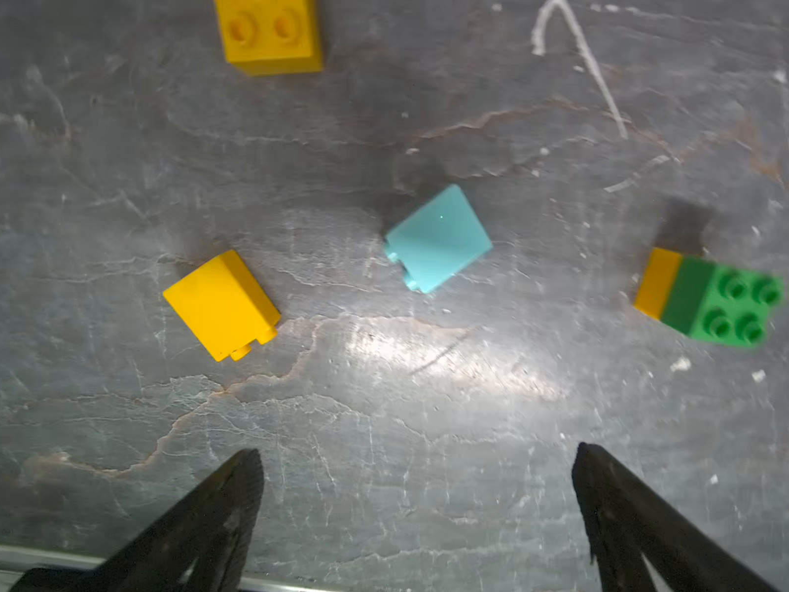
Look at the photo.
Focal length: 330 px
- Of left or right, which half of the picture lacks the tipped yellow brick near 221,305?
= right
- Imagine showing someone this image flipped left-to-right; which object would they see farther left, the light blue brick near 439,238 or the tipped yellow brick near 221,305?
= the light blue brick
